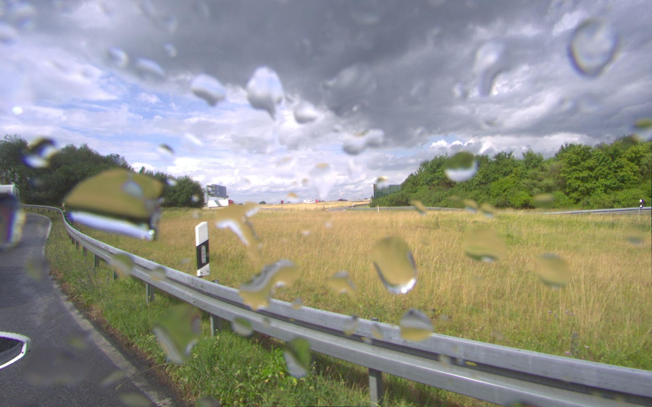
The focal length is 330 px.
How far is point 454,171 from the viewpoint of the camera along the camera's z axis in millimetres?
62503

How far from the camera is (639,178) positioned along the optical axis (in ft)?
133

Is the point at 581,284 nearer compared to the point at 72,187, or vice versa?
the point at 581,284

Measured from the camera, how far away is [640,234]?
18.3 m

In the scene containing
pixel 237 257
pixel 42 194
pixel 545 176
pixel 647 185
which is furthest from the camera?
pixel 42 194

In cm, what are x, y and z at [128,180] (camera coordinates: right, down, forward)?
(-3907, -558, 6597)

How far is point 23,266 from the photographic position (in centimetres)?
819

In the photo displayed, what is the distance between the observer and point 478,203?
53.4m

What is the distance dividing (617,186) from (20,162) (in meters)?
85.4

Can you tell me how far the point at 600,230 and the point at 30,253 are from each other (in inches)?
1180

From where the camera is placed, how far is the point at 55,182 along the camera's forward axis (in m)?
55.1

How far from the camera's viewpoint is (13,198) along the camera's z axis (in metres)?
21.6

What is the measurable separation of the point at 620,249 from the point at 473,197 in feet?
132

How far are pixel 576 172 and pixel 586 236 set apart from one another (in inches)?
1234

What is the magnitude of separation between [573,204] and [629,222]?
76.3 ft

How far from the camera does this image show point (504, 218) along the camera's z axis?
1136 inches

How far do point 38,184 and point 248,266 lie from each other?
6629 cm

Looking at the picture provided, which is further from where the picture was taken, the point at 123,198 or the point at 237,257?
the point at 123,198

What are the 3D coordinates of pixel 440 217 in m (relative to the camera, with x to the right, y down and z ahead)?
(9.19, 0.64, 26.84)

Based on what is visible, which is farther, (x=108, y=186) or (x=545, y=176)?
(x=108, y=186)

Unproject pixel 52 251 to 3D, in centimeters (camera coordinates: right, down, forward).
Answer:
(-767, 113, 934)

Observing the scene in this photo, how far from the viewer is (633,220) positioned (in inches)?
952

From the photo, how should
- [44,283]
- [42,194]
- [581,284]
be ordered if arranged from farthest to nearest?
[42,194] > [581,284] > [44,283]
